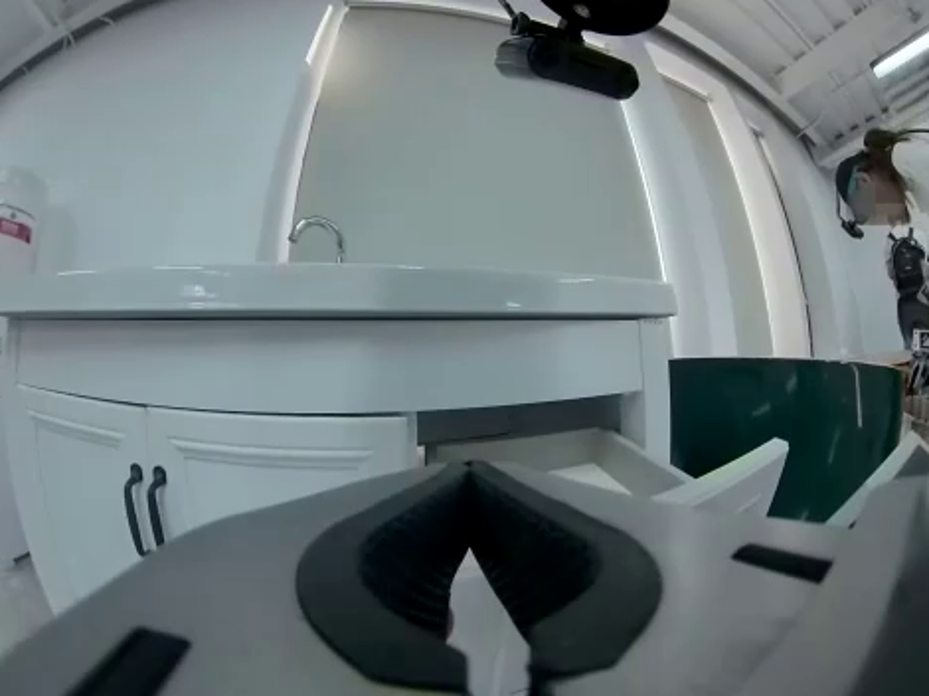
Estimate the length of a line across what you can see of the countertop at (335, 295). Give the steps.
Real span ~ 4.8 cm
Opposite edges: (335, 265), (335, 317)
Span in the image = 317 - 265 = 52 px
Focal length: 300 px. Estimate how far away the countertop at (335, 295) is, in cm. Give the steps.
Distance = focal length * real span / span in the image = 300 * 4.8 / 52 = 27.7 cm
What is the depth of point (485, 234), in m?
1.065
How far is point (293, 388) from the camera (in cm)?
26.0
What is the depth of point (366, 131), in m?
1.028
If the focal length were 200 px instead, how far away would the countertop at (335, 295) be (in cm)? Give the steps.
Distance = focal length * real span / span in the image = 200 * 4.8 / 52 = 18.5 cm
